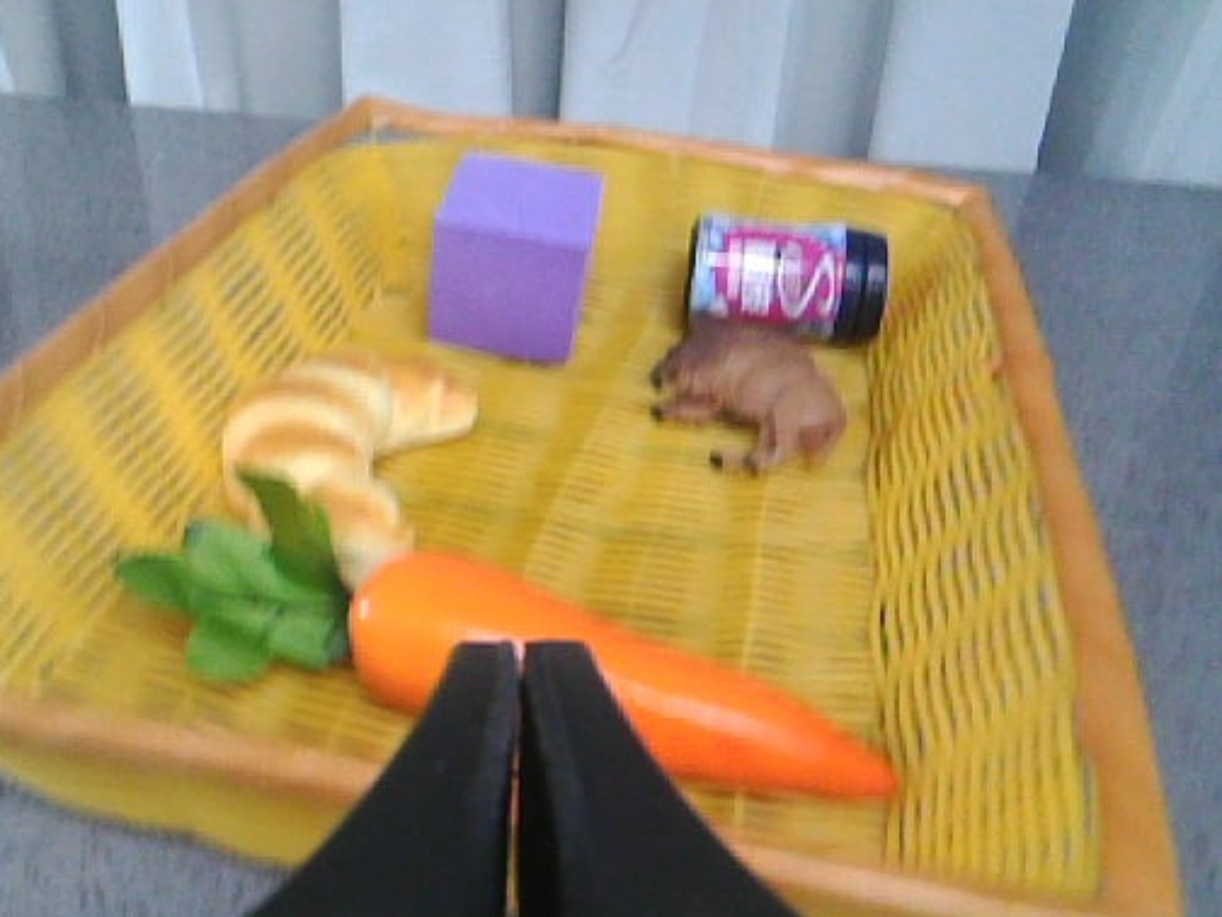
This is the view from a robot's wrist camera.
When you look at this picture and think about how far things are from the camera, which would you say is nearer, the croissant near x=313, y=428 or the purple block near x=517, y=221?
the croissant

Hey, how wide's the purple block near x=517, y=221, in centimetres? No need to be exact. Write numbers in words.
six centimetres

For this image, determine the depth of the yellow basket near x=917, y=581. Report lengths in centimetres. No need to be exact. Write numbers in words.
thirty-five centimetres

